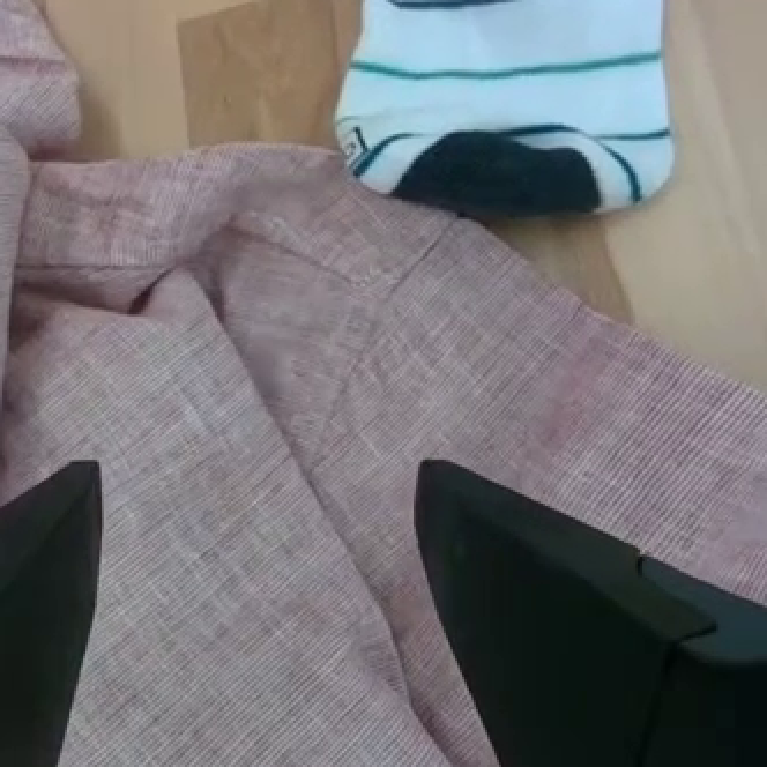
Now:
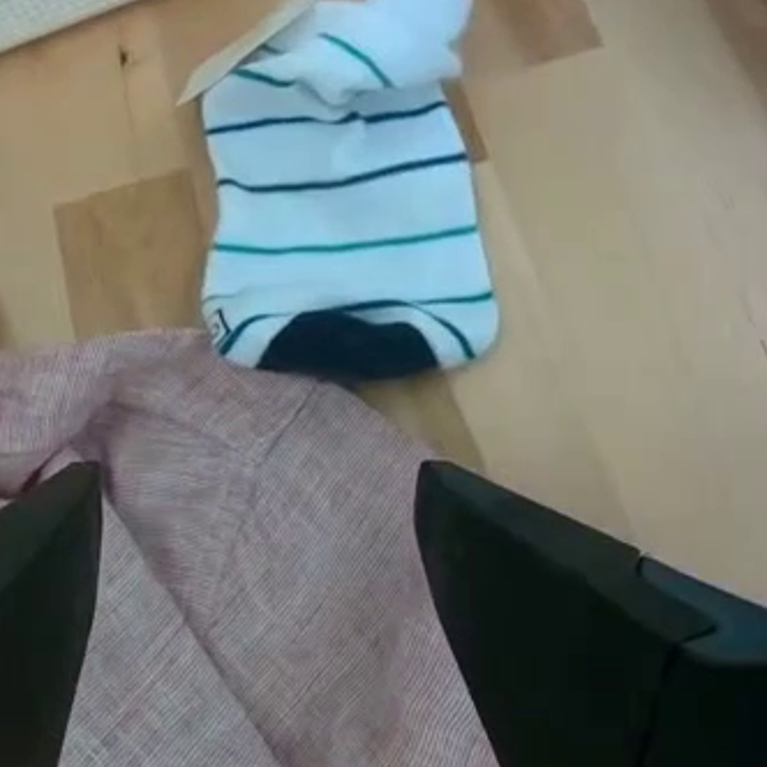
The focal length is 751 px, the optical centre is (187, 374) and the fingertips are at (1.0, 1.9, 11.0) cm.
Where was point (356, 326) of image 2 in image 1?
[515, 149]
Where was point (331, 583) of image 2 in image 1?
[449, 430]
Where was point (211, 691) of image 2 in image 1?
[314, 524]
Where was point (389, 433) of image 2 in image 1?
[530, 278]
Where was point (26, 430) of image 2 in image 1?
[141, 242]
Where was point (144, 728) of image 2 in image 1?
[245, 549]
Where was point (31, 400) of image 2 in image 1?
[148, 210]
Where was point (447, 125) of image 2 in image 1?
out of view
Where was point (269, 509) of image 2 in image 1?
[388, 349]
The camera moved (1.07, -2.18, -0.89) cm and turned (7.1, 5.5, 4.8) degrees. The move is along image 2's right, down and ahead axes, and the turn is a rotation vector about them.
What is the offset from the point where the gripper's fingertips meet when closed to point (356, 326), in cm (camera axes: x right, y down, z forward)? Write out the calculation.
In image 1: (515, 149)
Lens distortion: small
With the camera's turn undone = (515, 149) rotated by (-7.1, -5.5, -4.8) degrees = (409, 231)
Disparity in y = 231 - 326 = -95 px
Pixels from centre = 231 - 374 = -143 px
Depth = (focal length × move down - pixels from centre × move ahead) / disparity = (751 × (-2.18) - (-143) × (-0.89)) / (-95) = (-1637.18 - 127.27) / (-95) = -1764.45 / (-95) = 18.6 cm
Right of the camera = (x - centre x) × depth / focal length = (356 - 187) × 18.6 / 751 = 4.2 cm
Down from the camera = (y - centre y) × depth / focal length = (326 - 374) × 18.6 / 751 = -1.2 cm
From the fingertips = (right, down, depth) - fingertips = (4.2, -1.2, 18.6) - (1.0, 1.9, 11.0) = (3.2, -3.1, 7.6) cm
Between the fingers? no
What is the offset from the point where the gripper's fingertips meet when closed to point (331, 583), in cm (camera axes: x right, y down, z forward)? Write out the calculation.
In image 1: (449, 430)
Lens distortion: small
With the camera's turn undone = (449, 430) rotated by (-7.1, -5.5, -4.8) degrees = (381, 503)
Disparity in y = 503 - 583 = -80 px
Pixels from centre = 503 - 374 = 129 px
Depth = (focal length × move down - pixels from centre × move ahead) / disparity = (751 × (-2.18) - 129 × (-0.89)) / (-80) = (-1637.18 - (-114.81)) / (-80) = -1522.37 / (-80) = 19.0 cm
Right of the camera = (x - centre x) × depth / focal length = (331 - 187) × 19.0 / 751 = 3.6 cm
Down from the camera = (y - centre y) × depth / focal length = (583 - 374) × 19.0 / 751 = 5.3 cm
From the fingertips = (right, down, depth) - fingertips = (3.6, 5.3, 19.0) - (1.0, 1.9, 11.0) = (2.6, 3.4, 8.0) cm
Between the fingers? no
